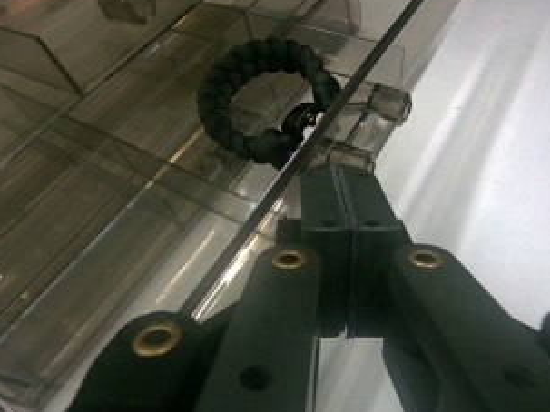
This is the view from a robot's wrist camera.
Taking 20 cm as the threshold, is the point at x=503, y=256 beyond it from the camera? No
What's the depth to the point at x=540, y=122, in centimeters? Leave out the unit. 16
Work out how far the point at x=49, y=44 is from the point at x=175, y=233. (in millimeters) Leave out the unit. 80
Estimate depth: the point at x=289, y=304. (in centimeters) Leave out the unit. 6
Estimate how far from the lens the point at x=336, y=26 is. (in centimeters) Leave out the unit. 20
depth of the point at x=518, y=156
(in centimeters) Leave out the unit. 15
